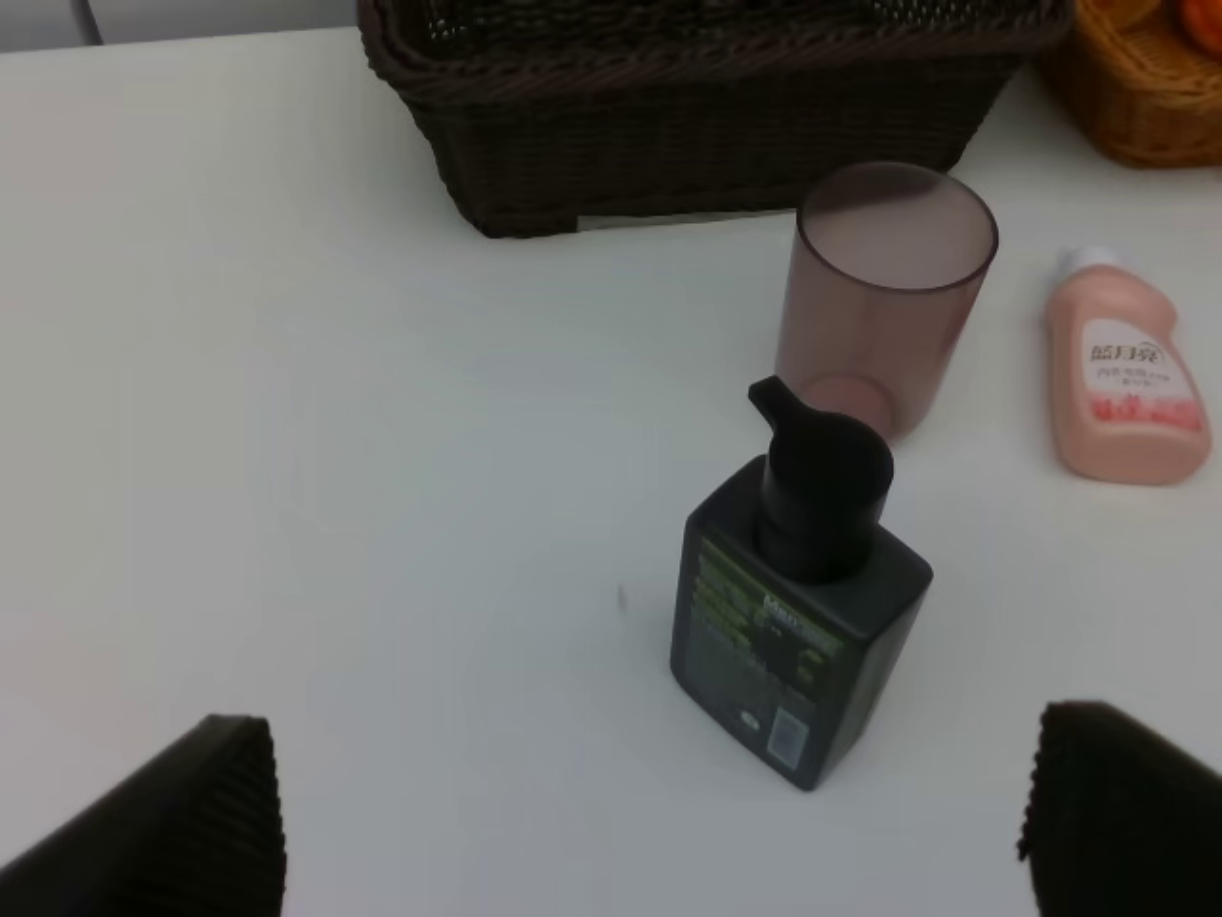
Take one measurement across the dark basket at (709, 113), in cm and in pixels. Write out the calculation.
Physical size ~ 26.1 cm
Edge pixels: (413, 119), (984, 119)
Apparent size = 984 - 413 = 571 px
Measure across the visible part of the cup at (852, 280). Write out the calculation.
Physical size ~ 6.8 cm
Edge pixels: (791, 254), (961, 328)
Apparent size = sqrt((961 - 791)**2 + (328 - 254)**2) = 185 px
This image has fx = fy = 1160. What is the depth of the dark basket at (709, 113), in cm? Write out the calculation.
Depth = focal length * physical size / apparent size = 1160 * 26.1 / 571 = 53.0 cm
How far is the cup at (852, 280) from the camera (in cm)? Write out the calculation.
Depth = focal length * physical size / apparent size = 1160 * 6.8 / 185 = 42.6 cm
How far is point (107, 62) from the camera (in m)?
0.657
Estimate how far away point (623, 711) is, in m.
0.417
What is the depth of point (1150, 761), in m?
0.095
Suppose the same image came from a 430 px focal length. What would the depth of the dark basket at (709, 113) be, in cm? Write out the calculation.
Depth = focal length * physical size / apparent size = 430 * 26.1 / 571 = 19.7 cm
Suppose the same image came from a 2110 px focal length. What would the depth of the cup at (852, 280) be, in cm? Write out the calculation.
Depth = focal length * physical size / apparent size = 2110 * 6.8 / 185 = 77.6 cm
